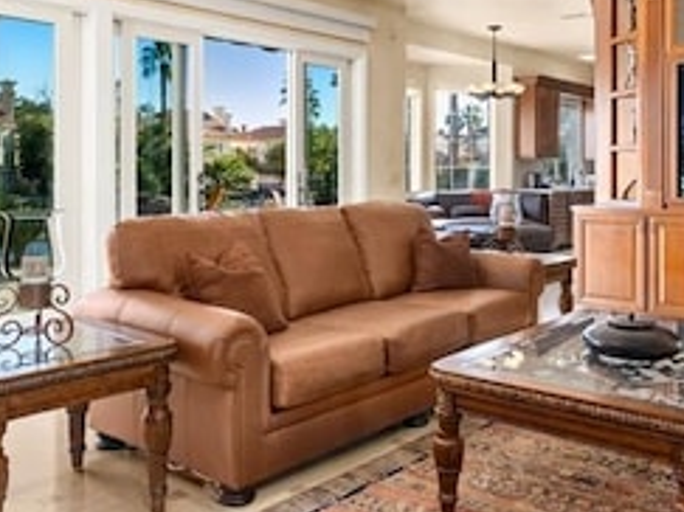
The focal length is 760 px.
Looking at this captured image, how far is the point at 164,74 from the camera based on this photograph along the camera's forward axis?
5301 mm

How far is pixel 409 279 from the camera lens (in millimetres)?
4105

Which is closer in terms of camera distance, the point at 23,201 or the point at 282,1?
the point at 23,201

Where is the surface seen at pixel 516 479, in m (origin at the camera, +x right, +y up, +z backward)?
(0.62, -0.77, -2.87)

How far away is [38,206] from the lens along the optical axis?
15.5 ft

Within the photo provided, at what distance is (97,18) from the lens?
15.5 feet

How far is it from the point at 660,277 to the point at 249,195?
3.16 meters

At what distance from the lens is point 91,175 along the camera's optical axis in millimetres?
4879

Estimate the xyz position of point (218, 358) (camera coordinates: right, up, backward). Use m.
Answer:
(-0.40, -0.31, -2.53)

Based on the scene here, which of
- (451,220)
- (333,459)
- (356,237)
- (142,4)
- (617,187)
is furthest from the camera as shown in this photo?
(451,220)

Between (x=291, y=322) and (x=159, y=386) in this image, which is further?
(x=291, y=322)

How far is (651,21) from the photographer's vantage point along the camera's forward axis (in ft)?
17.6

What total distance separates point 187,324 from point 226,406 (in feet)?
0.98

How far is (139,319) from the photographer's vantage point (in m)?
2.80

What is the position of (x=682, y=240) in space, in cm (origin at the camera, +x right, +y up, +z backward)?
(235, 14, -533)

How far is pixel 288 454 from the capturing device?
9.19 feet

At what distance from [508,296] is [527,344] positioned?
3.58 feet

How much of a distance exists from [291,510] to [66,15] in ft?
11.5

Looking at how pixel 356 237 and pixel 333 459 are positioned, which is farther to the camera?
pixel 356 237

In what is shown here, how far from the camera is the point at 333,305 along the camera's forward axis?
370cm

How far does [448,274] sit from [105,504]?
2.06 meters

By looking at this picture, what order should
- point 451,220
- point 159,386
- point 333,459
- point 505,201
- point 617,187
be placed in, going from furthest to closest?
1. point 451,220
2. point 505,201
3. point 617,187
4. point 333,459
5. point 159,386

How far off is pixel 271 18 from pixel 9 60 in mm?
2087
